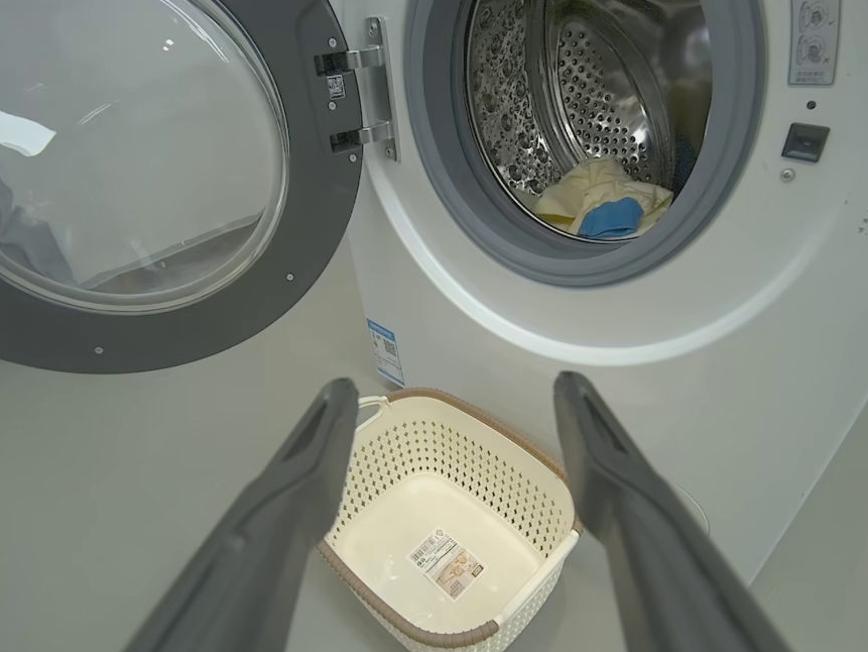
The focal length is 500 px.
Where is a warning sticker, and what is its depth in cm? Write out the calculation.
Location: (447, 562)
Opposite edges: (423, 540), (470, 584)
Size in the image = √((470 − 423)² + (584 − 540)²) = 64 px
True size ≈ 7.4 cm
Distance = focal length × true size / size in the image = 500 × 7.4 / 64 = 57.8 cm
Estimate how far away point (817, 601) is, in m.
0.519
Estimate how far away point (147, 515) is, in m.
0.661
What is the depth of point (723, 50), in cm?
30.3
